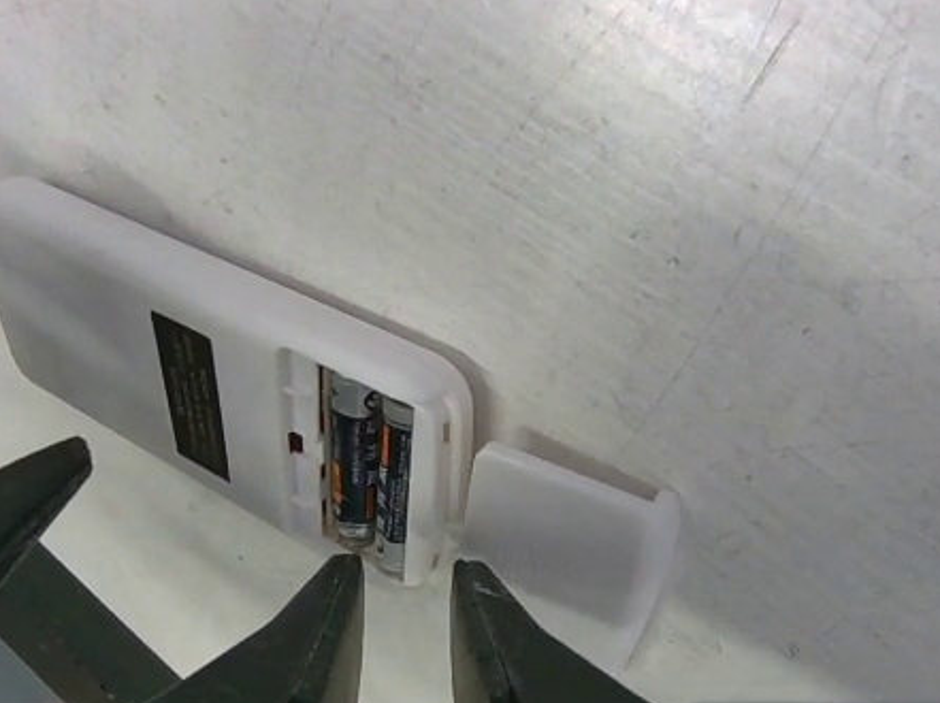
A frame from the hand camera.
Seen from the camera, is the motion left or right when the hand shifts sideways from where the thin lid is to where the small cylindrical battery at column 397, row 416 is?
A. left B. right

A

Which side of the thin lid, left or right as the camera sees it, would you poke so that it slides farther from the small cylindrical battery at column 397, row 416?
A. right B. left

B

